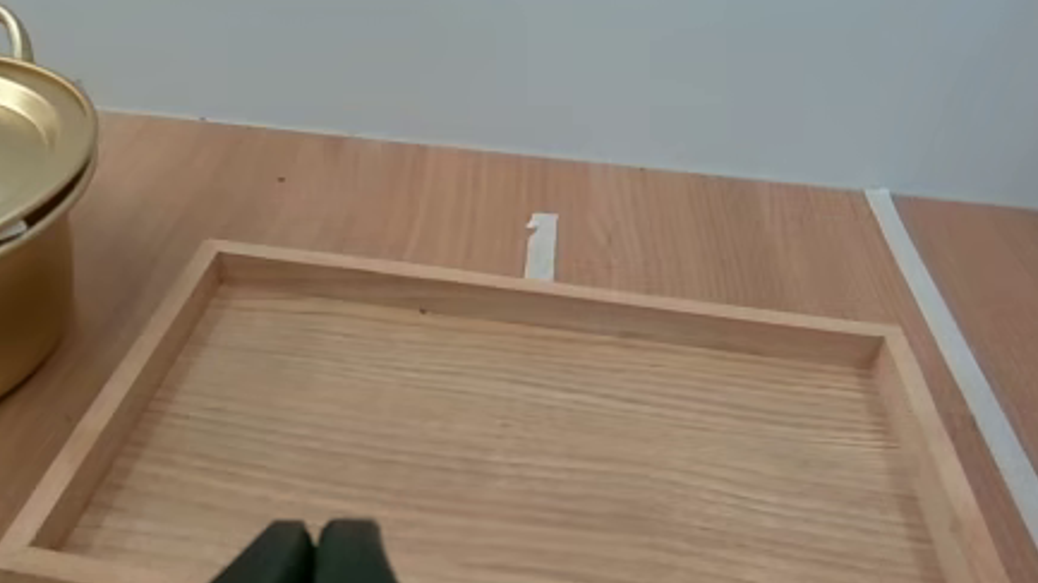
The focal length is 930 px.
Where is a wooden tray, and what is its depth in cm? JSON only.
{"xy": [540, 445], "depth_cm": 29.7}
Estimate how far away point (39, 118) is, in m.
0.336
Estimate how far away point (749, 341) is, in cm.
33.5
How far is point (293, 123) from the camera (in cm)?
49.2
